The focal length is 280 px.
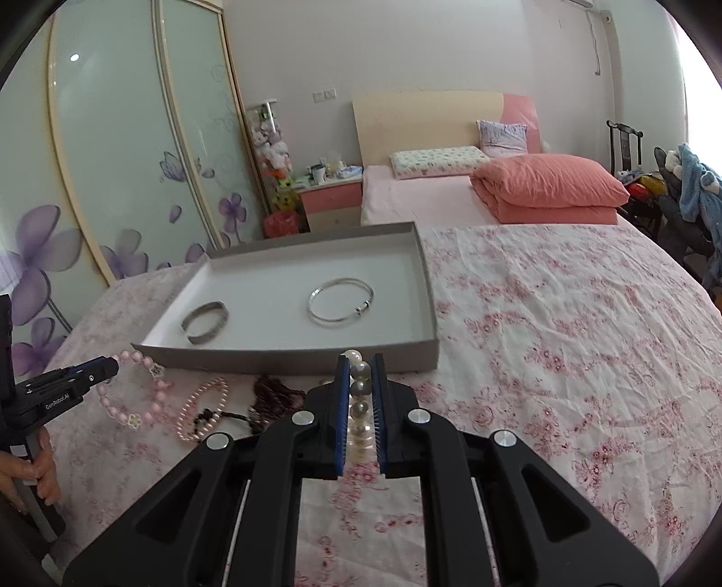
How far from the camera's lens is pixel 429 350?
0.631ft

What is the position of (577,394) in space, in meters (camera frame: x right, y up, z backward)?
(0.165, -0.077, -0.153)

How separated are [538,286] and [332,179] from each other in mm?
1862

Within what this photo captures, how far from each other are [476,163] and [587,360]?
1.718 meters

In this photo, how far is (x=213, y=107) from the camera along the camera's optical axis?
4.637ft

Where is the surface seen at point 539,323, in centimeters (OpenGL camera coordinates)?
(16.6, -2.8, -21.9)

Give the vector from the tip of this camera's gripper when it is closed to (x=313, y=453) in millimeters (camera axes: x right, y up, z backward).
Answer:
(-13, -5, 67)

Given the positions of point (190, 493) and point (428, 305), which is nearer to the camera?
point (190, 493)

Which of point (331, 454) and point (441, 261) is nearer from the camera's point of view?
point (331, 454)

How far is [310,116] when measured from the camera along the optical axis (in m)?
1.847

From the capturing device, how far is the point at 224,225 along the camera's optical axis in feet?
5.366

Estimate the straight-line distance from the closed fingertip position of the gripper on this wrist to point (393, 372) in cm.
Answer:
9.1

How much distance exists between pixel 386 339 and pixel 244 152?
88.05 inches

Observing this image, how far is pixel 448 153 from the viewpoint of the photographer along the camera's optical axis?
1701 millimetres

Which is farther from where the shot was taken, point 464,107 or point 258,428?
point 464,107

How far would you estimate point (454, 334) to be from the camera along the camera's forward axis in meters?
0.232

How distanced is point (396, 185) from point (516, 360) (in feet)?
5.008

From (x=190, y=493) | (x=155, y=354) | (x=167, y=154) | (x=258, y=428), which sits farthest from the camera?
(x=167, y=154)

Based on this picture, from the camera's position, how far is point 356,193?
186.0cm

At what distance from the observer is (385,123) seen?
180.1 cm

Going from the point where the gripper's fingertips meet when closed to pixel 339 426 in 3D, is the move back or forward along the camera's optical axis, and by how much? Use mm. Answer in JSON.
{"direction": "back", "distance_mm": 58}

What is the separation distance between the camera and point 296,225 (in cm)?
199.0

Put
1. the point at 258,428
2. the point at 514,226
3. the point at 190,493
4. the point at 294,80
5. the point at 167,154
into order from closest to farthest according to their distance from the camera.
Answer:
1. the point at 190,493
2. the point at 258,428
3. the point at 514,226
4. the point at 167,154
5. the point at 294,80

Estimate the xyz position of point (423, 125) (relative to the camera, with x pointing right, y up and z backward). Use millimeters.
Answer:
(476, 1257, -1785)

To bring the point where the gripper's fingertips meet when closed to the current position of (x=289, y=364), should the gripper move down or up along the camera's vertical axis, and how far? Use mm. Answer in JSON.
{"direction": "down", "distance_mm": 20}

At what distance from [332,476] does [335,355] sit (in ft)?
0.459

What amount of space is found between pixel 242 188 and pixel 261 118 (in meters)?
0.568
